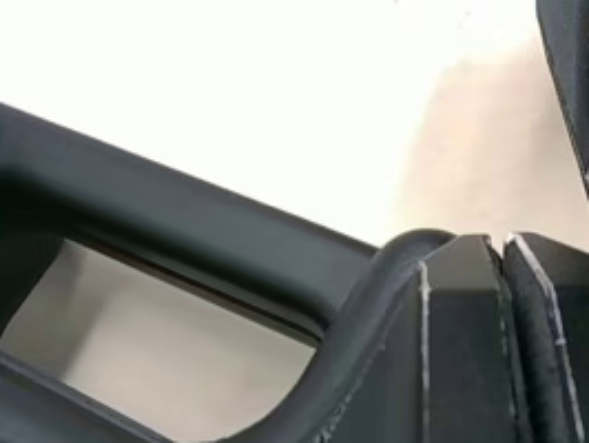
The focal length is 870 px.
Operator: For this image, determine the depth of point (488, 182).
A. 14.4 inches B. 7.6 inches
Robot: B.
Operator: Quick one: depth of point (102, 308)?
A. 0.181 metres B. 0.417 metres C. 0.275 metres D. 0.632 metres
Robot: A.
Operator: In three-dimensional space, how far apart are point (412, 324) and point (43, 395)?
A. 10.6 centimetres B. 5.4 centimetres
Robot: B.
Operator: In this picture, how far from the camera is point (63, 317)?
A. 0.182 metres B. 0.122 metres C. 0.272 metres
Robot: A.
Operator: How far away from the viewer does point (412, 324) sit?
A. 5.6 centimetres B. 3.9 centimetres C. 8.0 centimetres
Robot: C.
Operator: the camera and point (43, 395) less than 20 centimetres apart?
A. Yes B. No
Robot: A.
